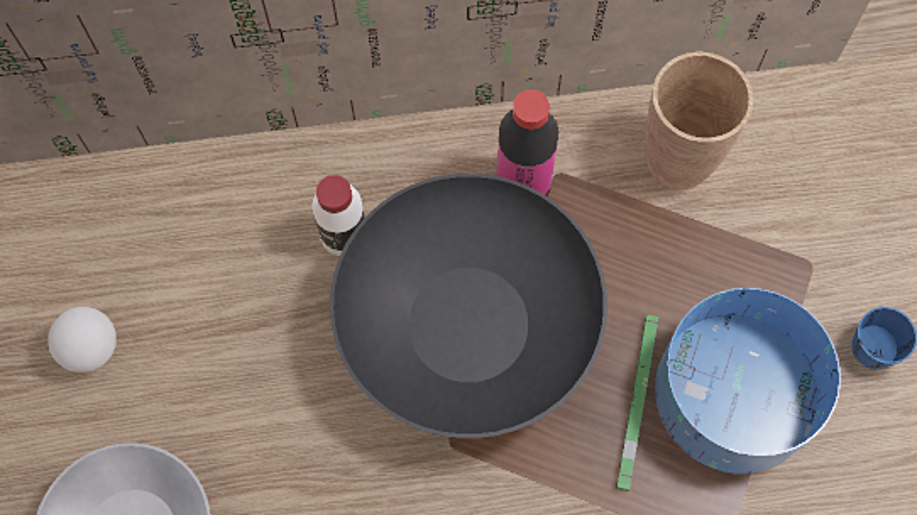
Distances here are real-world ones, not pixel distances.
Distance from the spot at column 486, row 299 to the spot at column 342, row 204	16.3 cm
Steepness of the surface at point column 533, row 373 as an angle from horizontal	37 degrees
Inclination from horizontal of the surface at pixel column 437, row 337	0 degrees
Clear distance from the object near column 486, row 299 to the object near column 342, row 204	0.7 cm
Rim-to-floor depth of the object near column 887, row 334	3.5 cm
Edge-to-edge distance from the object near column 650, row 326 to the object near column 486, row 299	6.2 cm
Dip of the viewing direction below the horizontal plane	70 degrees
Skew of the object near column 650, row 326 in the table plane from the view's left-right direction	78 degrees
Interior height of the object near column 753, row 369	7.2 cm
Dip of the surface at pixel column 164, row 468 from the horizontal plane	43 degrees
